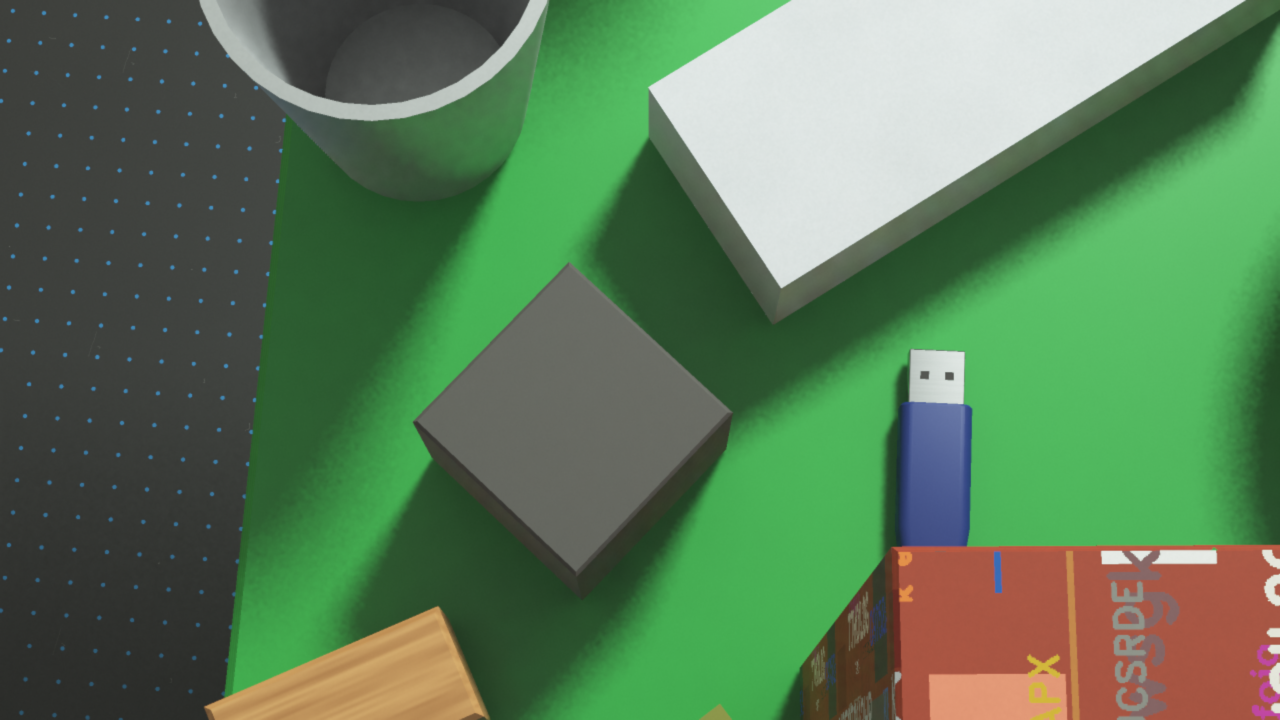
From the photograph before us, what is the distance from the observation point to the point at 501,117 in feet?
1.610

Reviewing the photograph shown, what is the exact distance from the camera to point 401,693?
1.602 feet

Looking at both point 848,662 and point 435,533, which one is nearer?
point 848,662

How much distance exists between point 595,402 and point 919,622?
0.574ft

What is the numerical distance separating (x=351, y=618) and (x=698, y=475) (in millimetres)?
80

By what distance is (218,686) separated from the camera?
128.6cm

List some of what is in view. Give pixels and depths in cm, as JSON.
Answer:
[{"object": "cube", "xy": [575, 430], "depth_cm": 48.3}]

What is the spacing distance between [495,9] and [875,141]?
8.8cm

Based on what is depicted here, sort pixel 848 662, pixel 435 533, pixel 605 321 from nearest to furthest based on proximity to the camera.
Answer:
1. pixel 848 662
2. pixel 605 321
3. pixel 435 533

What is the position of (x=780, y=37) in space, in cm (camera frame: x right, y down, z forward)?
(2.9, -6.7, 51.0)

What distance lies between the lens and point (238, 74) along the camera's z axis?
53.33 inches

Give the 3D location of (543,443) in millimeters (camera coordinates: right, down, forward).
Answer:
(-19, 16, 482)

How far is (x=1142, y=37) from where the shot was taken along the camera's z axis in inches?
20.05

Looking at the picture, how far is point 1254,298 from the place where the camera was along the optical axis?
21.02 inches

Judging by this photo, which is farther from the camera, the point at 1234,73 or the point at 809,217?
the point at 1234,73

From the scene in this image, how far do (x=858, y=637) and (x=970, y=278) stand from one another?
7.05 inches

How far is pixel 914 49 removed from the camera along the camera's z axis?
0.509 metres

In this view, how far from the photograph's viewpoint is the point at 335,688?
1.603 ft
